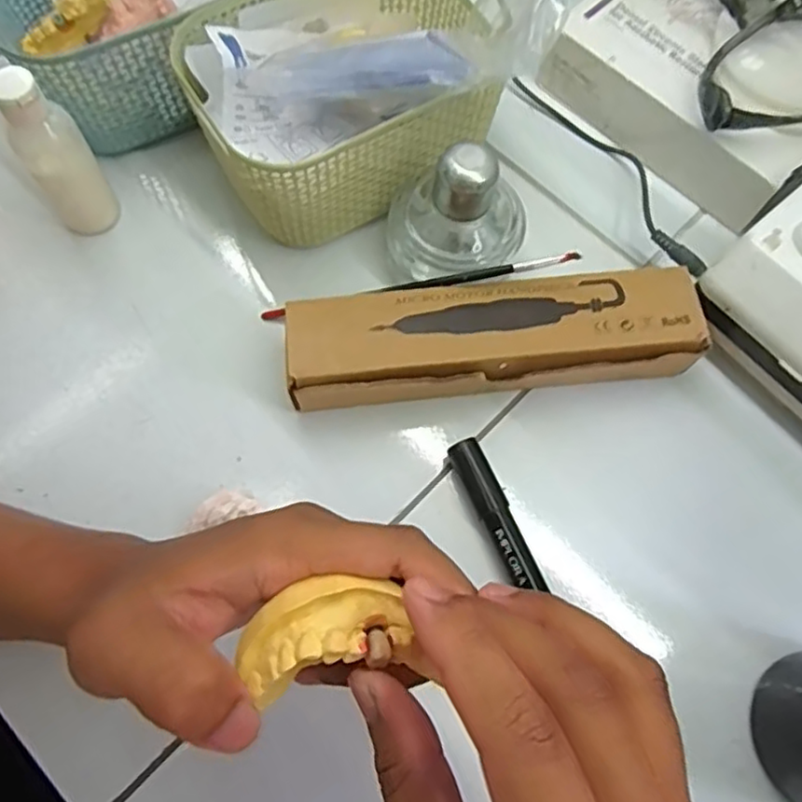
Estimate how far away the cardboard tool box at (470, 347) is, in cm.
35.5
